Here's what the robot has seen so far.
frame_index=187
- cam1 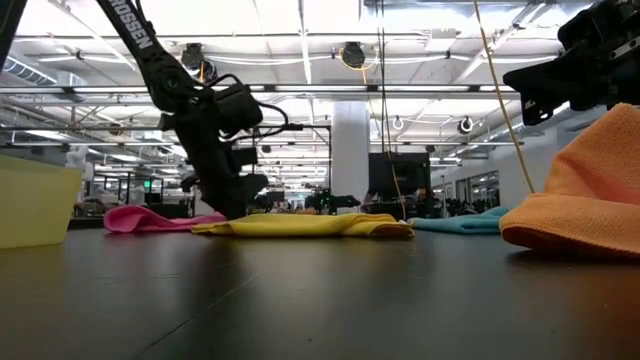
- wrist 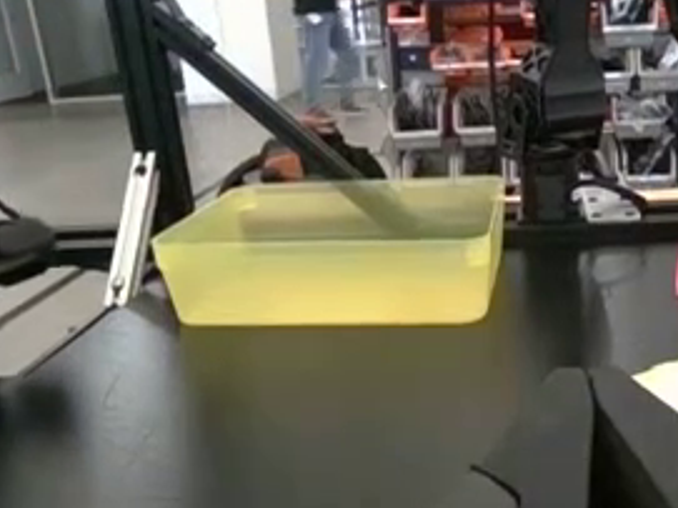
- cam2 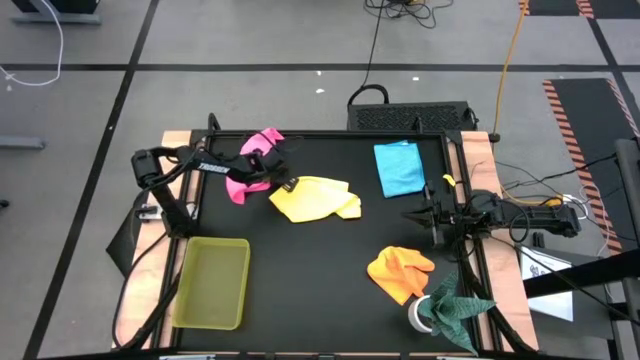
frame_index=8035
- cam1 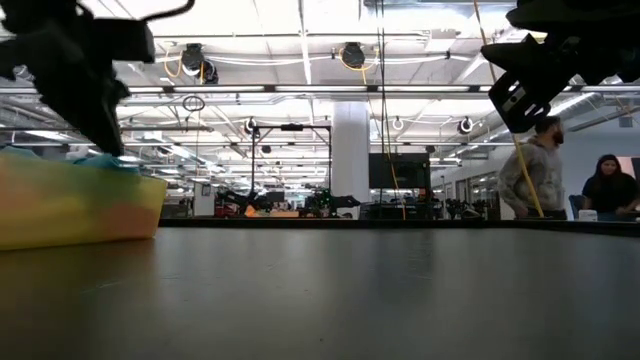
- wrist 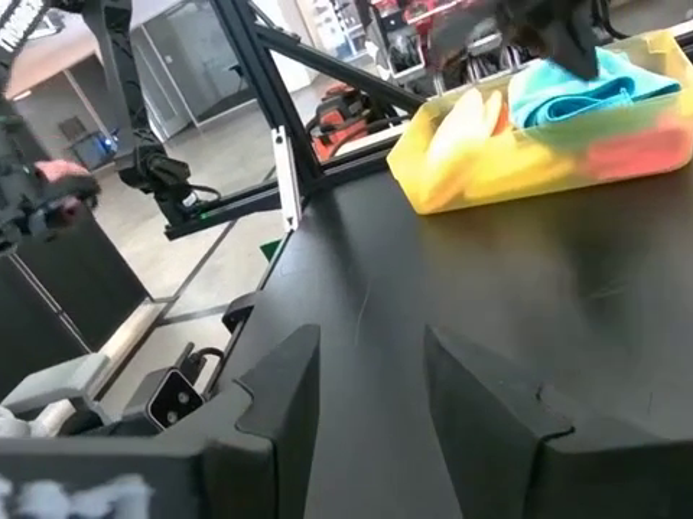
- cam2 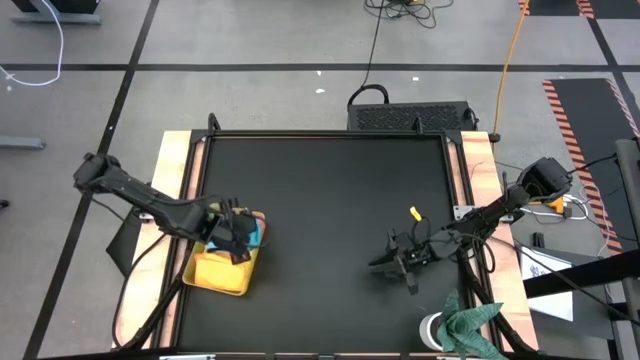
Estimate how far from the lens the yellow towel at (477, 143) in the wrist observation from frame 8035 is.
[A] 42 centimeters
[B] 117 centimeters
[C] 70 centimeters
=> A
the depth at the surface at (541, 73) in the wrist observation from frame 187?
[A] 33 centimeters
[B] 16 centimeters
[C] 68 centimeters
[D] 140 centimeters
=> C
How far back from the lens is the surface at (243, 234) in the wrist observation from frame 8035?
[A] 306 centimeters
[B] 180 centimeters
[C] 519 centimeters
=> A
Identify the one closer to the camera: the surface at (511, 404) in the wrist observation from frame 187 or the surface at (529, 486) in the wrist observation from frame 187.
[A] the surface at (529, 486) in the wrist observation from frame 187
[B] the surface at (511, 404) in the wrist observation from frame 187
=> A
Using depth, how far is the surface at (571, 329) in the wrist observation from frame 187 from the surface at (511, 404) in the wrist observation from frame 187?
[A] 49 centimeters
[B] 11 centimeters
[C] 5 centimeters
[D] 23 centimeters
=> B
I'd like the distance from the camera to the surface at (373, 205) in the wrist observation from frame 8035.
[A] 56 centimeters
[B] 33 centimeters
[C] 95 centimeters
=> A
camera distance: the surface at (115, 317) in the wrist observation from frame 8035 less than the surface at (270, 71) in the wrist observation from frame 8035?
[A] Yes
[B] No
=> B
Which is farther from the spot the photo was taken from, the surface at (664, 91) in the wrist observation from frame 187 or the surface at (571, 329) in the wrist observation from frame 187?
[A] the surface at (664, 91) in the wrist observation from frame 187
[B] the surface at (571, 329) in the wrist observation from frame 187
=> A
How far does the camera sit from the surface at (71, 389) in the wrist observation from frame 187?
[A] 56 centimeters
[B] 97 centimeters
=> A
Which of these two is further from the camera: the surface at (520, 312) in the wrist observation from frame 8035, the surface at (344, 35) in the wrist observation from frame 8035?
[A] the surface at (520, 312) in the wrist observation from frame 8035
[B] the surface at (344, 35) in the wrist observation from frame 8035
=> B
